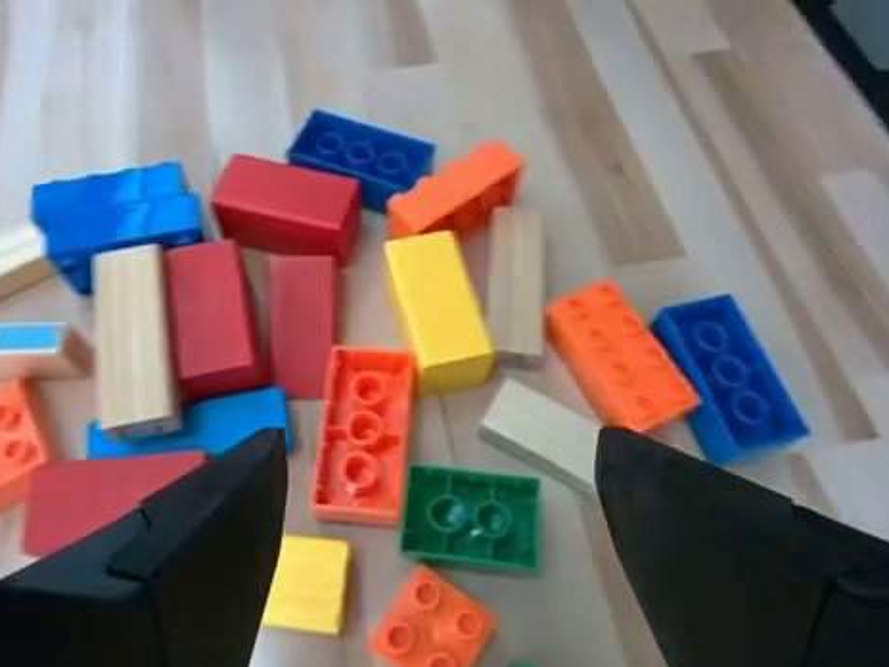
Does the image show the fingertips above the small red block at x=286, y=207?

no

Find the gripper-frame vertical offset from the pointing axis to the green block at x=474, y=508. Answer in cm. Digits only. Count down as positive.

7.4

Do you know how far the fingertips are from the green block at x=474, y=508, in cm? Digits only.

12.1

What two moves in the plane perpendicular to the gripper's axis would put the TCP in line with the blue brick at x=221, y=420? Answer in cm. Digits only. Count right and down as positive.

[-7.3, 5.1]

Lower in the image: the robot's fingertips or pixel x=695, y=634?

pixel x=695, y=634

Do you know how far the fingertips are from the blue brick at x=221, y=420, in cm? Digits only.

14.8

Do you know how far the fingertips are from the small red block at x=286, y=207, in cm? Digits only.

18.4

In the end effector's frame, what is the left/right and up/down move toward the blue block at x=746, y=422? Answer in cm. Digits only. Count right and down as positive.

[12.7, 5.0]

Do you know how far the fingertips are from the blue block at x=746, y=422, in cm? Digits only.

17.9

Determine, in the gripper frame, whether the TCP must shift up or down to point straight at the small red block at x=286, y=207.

up

